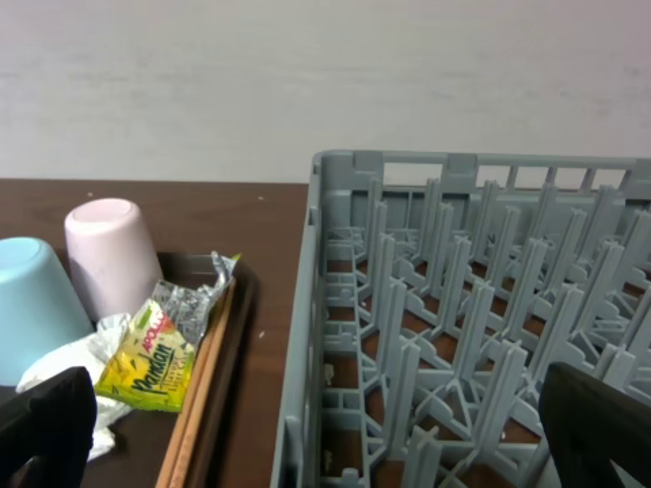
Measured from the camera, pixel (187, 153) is 0.59 m away.
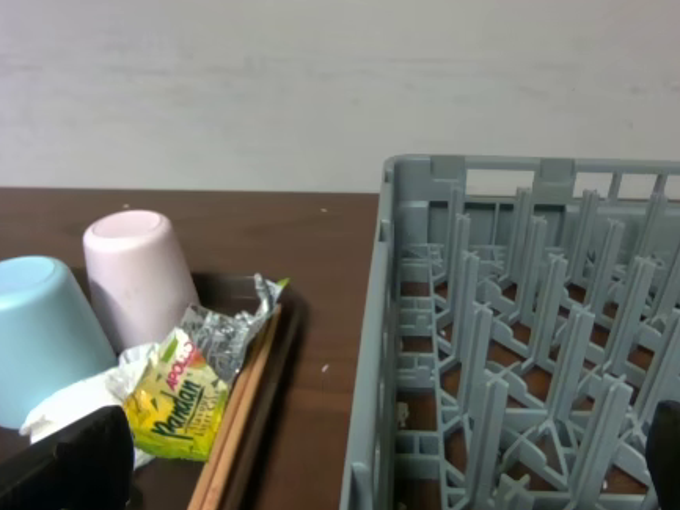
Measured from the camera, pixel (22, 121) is 0.62 m away.
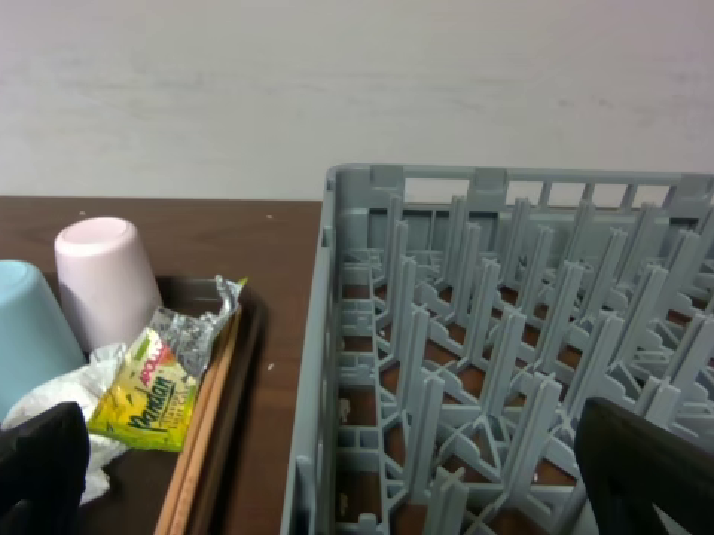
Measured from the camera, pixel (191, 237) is 0.52 m away.
